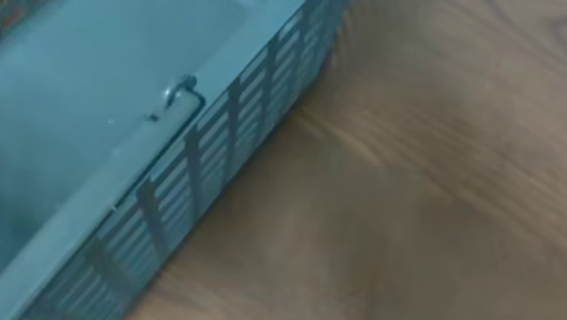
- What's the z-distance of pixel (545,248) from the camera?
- roughly 52.5 cm
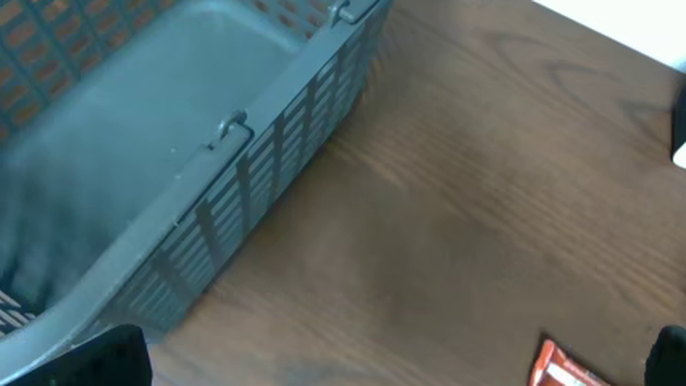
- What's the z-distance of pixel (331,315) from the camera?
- roughly 49.7 cm
